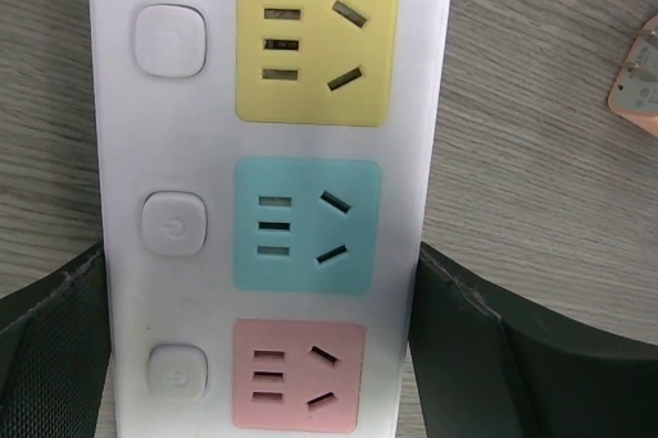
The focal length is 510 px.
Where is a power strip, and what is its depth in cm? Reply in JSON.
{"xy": [268, 14], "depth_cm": 10.5}
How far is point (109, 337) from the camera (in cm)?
13.1
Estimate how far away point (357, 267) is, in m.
0.121
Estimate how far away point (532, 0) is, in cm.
17.8
